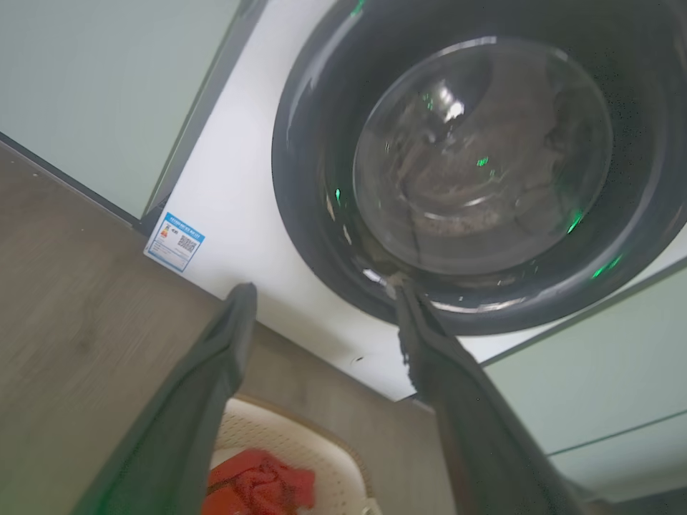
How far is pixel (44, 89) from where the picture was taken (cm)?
45.1

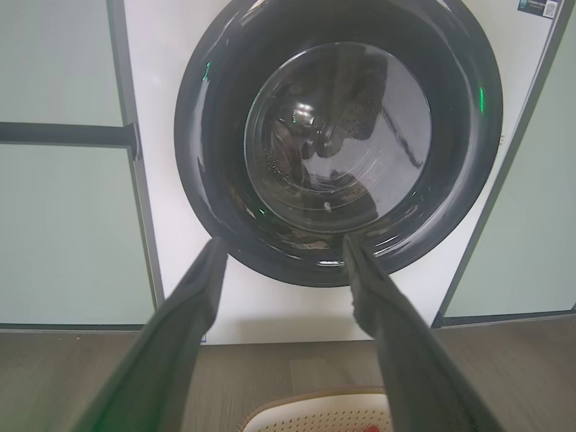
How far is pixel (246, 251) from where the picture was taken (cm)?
51.1

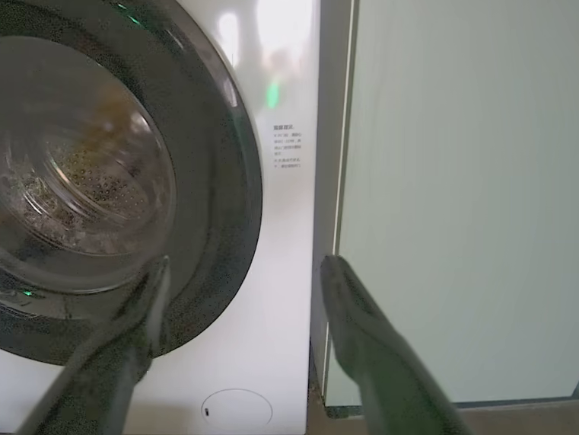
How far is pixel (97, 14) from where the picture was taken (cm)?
31.8

